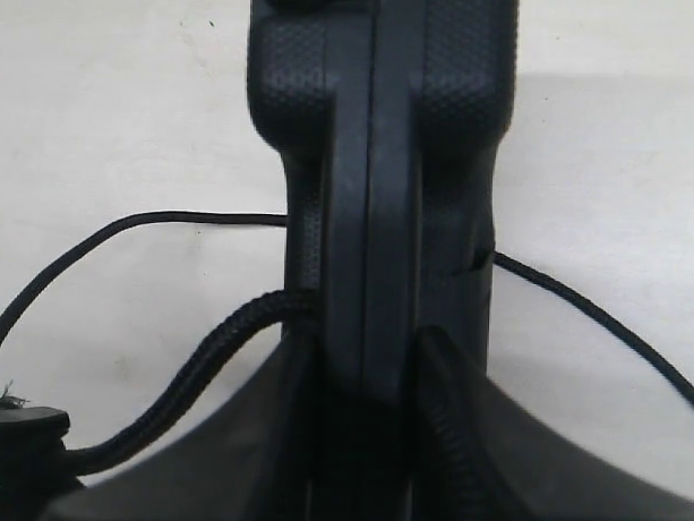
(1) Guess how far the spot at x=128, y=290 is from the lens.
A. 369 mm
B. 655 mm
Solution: A.
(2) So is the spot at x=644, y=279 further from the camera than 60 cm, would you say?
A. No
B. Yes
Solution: A.
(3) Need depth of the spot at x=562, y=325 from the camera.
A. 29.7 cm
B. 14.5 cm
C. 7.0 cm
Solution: A.
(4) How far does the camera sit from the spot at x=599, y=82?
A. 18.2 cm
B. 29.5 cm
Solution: B.
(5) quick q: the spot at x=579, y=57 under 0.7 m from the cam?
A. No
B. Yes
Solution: B.
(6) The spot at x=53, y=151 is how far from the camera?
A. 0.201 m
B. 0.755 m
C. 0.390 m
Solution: C.
